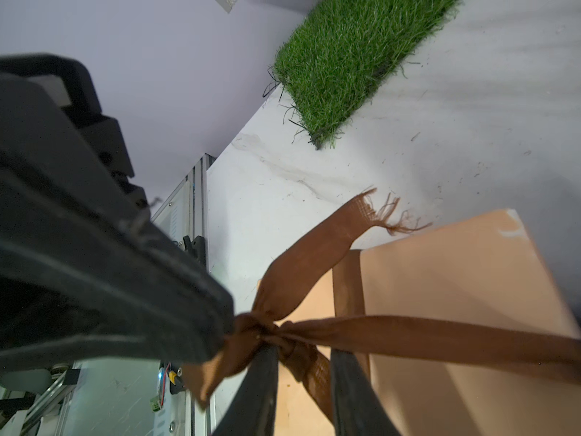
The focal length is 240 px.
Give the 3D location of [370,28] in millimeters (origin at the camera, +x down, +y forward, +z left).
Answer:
(-207, 278, -94)

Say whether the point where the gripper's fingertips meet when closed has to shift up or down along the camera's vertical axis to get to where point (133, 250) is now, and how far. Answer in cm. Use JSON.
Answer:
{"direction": "up", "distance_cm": 4.3}

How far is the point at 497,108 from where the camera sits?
0.176 m

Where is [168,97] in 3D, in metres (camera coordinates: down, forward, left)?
(-0.208, 0.459, 0.224)

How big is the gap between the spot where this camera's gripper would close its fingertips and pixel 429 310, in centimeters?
6.1

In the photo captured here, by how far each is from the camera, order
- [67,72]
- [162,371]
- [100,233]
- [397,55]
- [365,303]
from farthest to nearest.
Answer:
[162,371] > [397,55] > [365,303] > [67,72] > [100,233]

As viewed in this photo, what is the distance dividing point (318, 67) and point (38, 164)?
33.6cm

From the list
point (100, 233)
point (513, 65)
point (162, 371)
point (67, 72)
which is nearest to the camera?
point (100, 233)

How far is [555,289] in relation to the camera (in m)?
0.086

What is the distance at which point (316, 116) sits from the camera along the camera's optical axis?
0.305 meters

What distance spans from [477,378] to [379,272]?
0.182 ft

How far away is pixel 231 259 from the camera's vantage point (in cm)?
34.3

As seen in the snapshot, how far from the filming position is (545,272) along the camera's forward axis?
0.290 ft

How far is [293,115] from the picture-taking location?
0.358 meters

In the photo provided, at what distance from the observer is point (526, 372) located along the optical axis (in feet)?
0.266

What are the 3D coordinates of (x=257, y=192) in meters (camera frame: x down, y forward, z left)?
(-0.035, 0.358, 0.047)

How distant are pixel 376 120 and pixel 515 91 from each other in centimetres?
11.1

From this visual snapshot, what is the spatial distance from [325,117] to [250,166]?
155mm

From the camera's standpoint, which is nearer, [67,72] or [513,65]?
[67,72]

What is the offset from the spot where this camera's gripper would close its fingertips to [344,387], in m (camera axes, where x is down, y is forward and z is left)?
(-0.003, -0.025, -0.011)

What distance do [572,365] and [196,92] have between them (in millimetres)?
538

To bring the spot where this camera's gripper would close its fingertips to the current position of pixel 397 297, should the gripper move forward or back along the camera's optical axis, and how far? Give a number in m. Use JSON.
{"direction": "forward", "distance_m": 0.025}

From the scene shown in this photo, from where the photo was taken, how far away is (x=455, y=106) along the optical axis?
19.8cm

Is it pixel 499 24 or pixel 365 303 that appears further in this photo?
pixel 499 24

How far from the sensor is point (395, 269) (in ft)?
0.417

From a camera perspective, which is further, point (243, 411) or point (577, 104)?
point (577, 104)

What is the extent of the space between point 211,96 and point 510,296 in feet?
1.674
